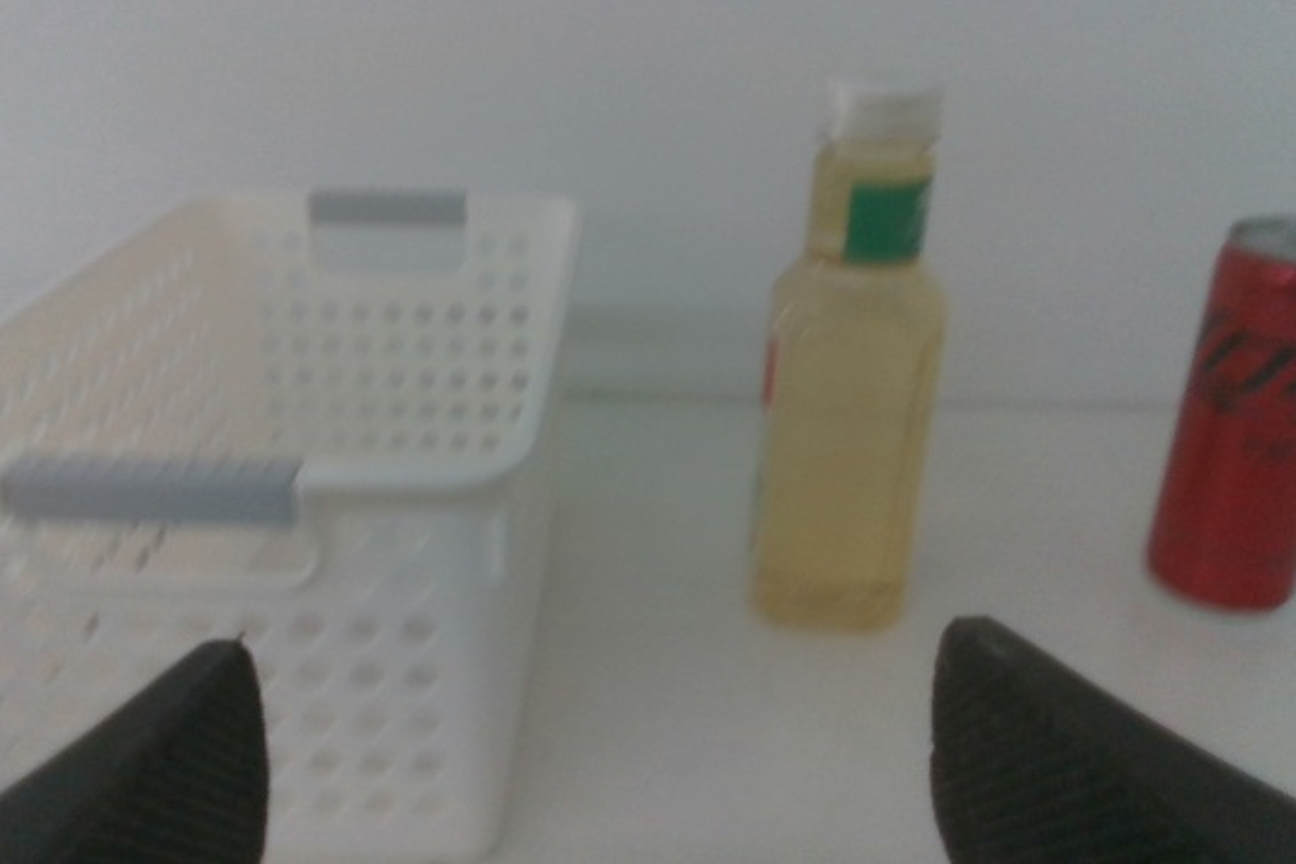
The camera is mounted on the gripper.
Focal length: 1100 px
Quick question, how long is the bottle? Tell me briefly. Estimated 0.211 m.
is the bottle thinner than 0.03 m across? no
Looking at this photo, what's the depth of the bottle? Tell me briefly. Maybe 0.382 m.
